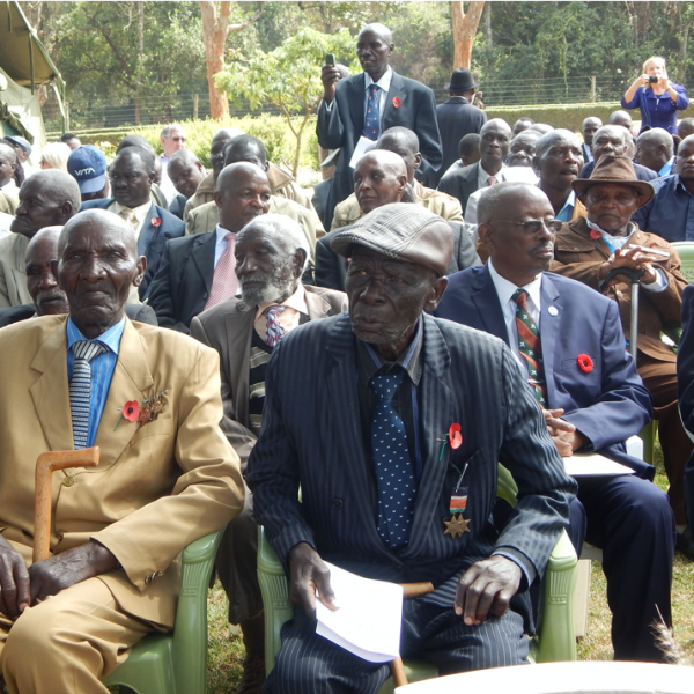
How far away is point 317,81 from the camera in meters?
19.4

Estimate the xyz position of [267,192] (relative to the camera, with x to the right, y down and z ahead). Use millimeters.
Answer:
(-477, -930, 5387)

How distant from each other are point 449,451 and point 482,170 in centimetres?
591

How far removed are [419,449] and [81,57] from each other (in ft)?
128

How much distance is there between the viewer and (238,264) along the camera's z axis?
419 cm

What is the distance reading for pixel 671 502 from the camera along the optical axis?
472 cm

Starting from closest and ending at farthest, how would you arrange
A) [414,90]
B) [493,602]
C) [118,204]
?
[493,602]
[118,204]
[414,90]

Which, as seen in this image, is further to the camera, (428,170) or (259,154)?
(428,170)

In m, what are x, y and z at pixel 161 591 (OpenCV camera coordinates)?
(-0.59, 0.78, 2.86)

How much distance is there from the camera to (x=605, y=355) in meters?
3.71

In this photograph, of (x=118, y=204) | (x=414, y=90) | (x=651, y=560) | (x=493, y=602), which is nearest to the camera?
(x=493, y=602)

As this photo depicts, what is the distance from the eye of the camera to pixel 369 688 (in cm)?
246

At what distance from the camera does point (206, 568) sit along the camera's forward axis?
285 centimetres

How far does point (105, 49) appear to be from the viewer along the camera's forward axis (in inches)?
1497

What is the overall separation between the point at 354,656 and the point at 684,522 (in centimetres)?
284

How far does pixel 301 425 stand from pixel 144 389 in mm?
634

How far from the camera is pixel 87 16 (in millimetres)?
36750

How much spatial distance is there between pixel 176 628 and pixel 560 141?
4.81 meters

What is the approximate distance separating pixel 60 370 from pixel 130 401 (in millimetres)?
267

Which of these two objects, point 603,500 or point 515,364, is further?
point 603,500

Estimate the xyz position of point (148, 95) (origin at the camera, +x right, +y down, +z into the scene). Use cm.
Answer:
(-851, -1079, 3834)

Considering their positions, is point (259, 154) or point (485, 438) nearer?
point (485, 438)

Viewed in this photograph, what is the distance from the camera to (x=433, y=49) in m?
41.7
